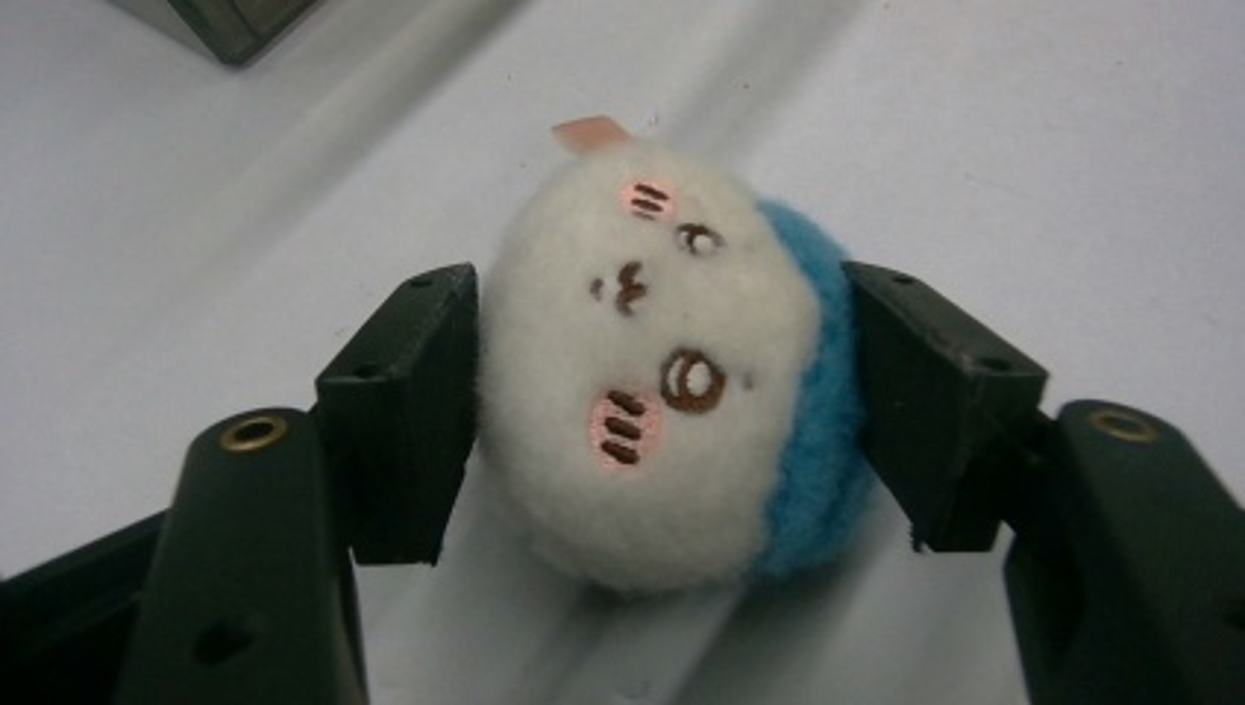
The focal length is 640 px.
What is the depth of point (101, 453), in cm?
11.4
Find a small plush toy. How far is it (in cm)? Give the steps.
Position in the image: (668, 368)
Opposite edges: (482, 372), (852, 327)
Size in the image = sqrt((852 - 482)^2 + (372 - 327)^2) = 373 px
Real size ≈ 5.3 cm
Depth = focal length * real size / size in the image = 640 * 5.3 / 373 = 9.1 cm
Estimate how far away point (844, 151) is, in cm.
12.1
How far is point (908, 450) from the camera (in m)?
0.08
